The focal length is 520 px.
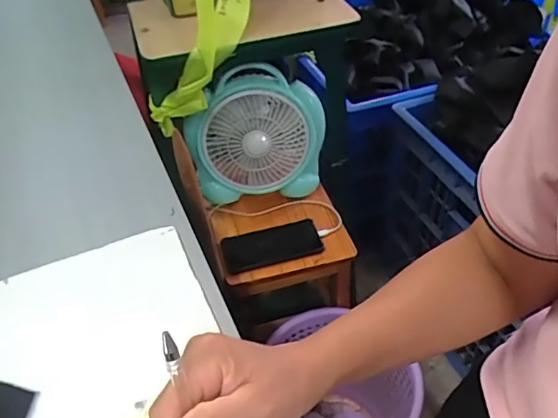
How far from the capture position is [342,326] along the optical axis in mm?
370

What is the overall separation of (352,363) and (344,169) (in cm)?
72.6

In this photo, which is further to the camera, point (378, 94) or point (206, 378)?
point (378, 94)

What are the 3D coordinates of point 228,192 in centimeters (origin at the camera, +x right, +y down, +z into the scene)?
(-9.2, -3.1, 95.3)

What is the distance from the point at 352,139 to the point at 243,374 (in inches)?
31.04

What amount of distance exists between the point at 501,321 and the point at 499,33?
49.84 inches

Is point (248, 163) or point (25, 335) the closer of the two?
point (25, 335)

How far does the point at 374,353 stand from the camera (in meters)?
0.37

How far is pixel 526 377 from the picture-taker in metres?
0.40

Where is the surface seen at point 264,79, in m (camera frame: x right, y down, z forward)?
(-0.025, -0.224, 0.898)

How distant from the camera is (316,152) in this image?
94.5 cm

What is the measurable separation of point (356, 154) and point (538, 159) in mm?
772

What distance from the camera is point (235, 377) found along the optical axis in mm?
301

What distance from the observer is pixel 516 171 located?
0.33 meters

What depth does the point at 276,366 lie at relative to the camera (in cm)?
32.1

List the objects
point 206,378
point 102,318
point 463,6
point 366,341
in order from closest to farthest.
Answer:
point 206,378, point 366,341, point 102,318, point 463,6

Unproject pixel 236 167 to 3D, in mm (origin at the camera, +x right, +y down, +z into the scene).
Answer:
(-76, -74, 934)

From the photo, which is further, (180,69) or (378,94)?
(378,94)

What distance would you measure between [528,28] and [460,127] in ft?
2.25

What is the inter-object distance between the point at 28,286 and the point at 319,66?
3.271 feet

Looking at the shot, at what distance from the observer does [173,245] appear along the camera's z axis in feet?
1.55

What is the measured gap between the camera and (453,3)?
4.824ft

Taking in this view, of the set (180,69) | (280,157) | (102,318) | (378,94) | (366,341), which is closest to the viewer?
(366,341)
